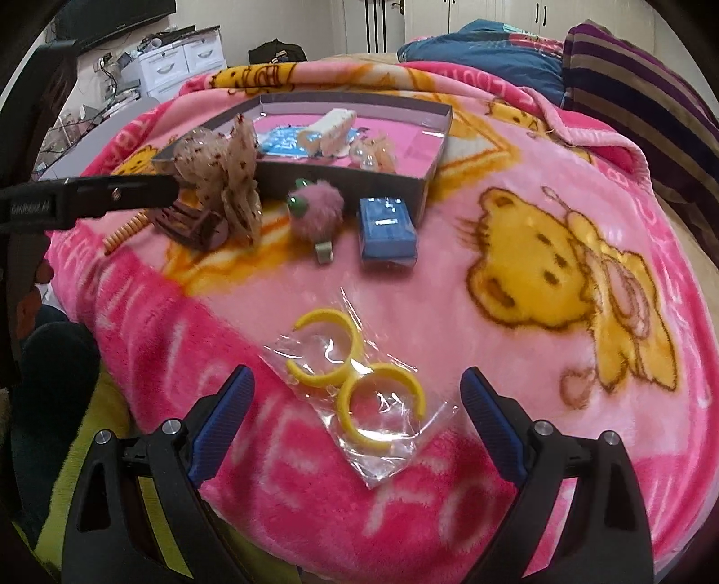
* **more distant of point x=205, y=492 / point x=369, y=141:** Point x=369, y=141.
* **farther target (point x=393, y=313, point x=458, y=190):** Point x=458, y=190.
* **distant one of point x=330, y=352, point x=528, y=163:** Point x=528, y=163.
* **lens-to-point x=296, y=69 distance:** 0.396m.
